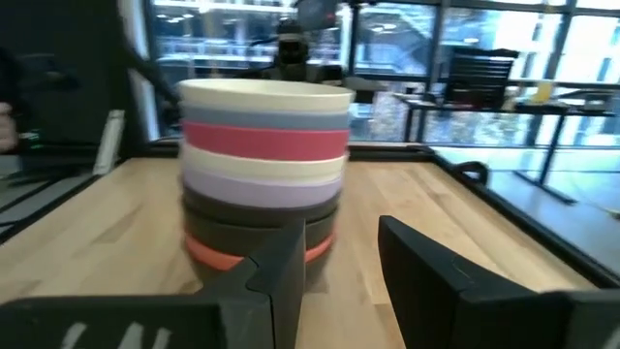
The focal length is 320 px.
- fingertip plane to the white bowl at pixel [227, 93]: 5 inches
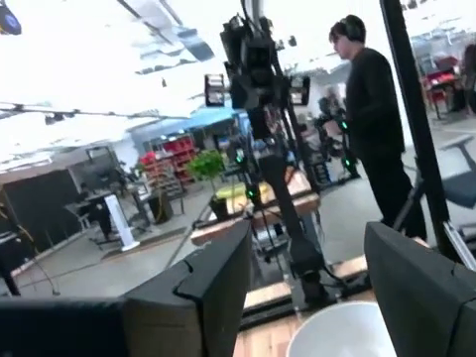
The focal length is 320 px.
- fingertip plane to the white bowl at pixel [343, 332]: 10 inches
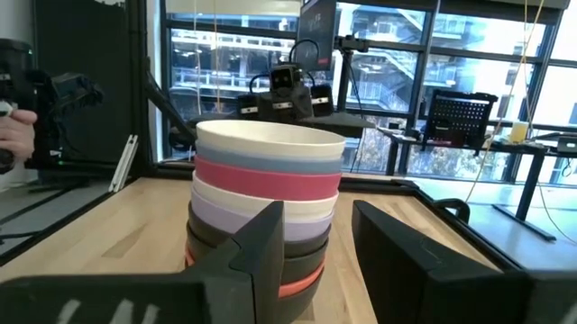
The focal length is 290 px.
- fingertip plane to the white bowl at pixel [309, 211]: 5 inches
